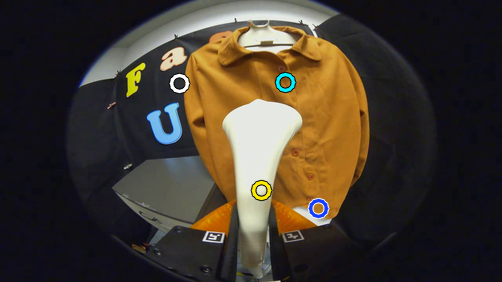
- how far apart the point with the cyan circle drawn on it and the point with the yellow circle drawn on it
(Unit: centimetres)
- 22.6 centimeters
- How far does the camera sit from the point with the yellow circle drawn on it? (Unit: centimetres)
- 11.3 centimeters
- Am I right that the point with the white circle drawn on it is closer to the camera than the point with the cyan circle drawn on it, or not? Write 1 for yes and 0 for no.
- 0
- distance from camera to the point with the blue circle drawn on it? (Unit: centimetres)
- 29.5 centimeters
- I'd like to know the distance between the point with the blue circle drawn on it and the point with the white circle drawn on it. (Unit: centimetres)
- 106.4 centimeters
